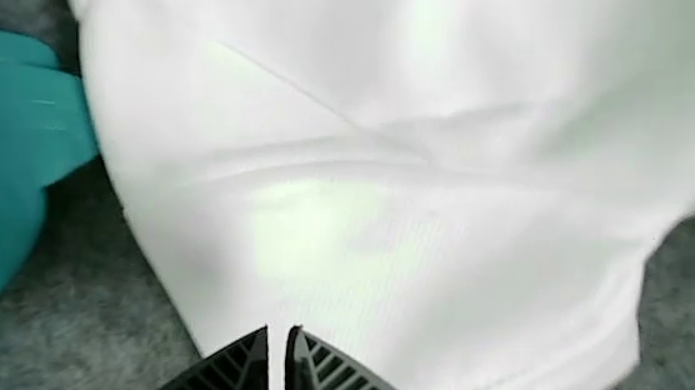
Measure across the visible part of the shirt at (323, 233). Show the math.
Physical size ≈ 15.0 cm
Edge pixels: (133, 233), (666, 233)
Apparent size = 666 - 133 = 533 px
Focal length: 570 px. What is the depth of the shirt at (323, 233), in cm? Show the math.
Distance from the camera = focal length · physical size / apparent size = 570 · 15.0 / 533 = 16.0 cm
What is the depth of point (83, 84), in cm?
15.8
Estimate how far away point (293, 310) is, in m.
0.165
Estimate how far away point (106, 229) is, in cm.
17.3
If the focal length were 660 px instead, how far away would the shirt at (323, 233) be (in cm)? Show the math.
Distance from the camera = focal length · physical size / apparent size = 660 · 15.0 / 533 = 18.6 cm
